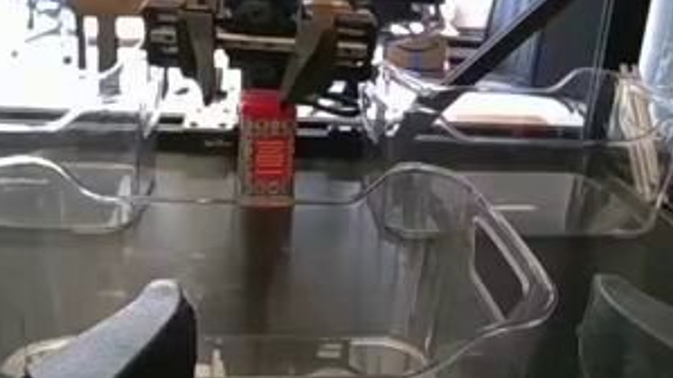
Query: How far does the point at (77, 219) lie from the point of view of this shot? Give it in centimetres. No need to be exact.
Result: 47 cm.
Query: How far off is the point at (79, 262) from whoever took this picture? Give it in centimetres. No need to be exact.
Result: 42 cm.
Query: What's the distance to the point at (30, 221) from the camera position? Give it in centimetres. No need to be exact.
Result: 46 cm.
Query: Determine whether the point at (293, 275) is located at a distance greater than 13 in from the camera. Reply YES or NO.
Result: YES.
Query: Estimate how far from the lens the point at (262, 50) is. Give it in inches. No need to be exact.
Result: 22 in.
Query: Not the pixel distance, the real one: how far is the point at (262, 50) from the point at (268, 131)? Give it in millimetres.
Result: 64 mm.
